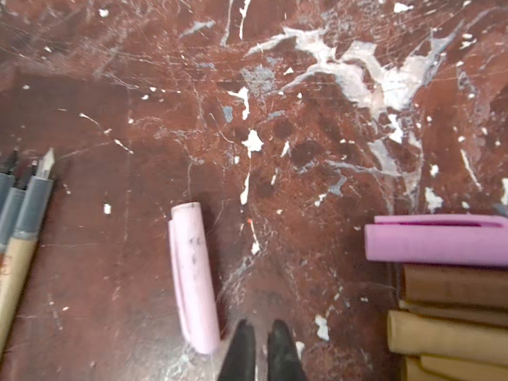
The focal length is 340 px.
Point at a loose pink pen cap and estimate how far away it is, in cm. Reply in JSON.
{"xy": [194, 277], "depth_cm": 14.7}
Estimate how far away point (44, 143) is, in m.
0.196
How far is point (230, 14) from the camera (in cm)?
18.7
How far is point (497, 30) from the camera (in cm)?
15.2
